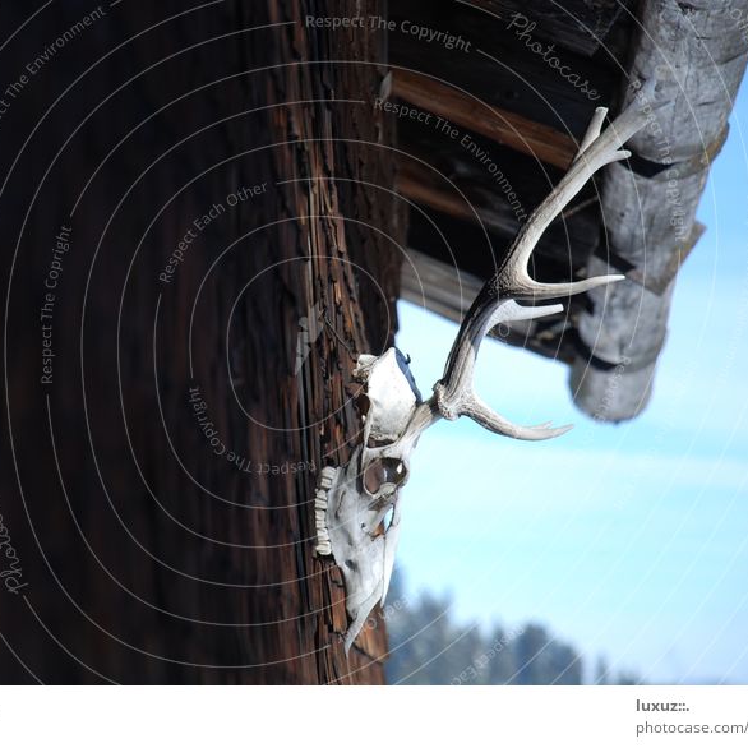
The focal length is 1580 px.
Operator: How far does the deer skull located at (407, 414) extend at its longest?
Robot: around 2.8 feet
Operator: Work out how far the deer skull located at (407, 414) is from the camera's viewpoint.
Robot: around 7.3 feet
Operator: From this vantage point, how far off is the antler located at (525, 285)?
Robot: around 7.3 feet
